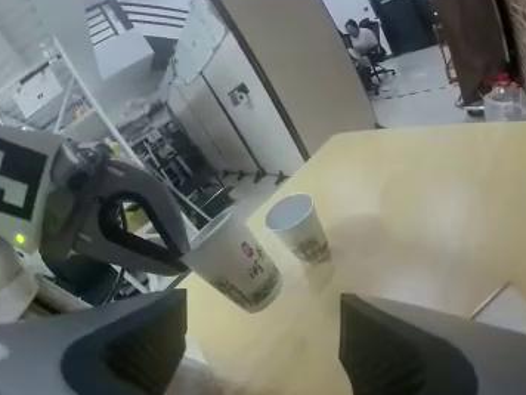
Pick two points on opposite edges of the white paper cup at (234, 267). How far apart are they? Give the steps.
Physical size ~ 5.4 cm
Edge pixels: (215, 287), (259, 243)
Size in pixels = sqrt((259 - 215)**2 + (287 - 243)**2) = 62 px
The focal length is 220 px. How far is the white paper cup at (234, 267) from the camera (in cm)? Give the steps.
Distance from the camera = focal length * physical size / size in pixels = 220 * 5.4 / 62 = 19.2 cm
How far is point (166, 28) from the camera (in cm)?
365.3
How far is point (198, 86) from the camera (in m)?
2.403
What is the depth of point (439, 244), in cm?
22.1
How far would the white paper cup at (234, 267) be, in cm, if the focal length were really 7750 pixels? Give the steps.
Distance from the camera = focal length * physical size / size in pixels = 7750 * 5.4 / 62 = 675.0 cm
